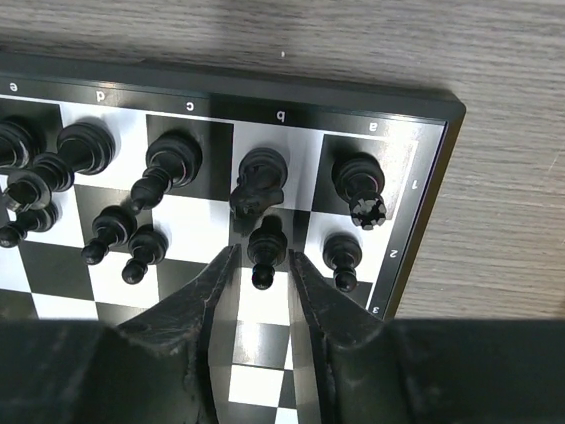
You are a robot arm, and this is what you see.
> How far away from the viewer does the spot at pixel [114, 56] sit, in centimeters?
~14.3cm
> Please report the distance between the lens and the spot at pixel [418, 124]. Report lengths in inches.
~5.3in
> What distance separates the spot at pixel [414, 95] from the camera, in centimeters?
~13.6cm
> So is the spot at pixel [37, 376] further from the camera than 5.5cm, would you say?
no
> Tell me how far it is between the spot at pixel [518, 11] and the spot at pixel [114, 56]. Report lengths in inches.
~5.5in
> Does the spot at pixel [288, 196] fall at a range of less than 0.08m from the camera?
no
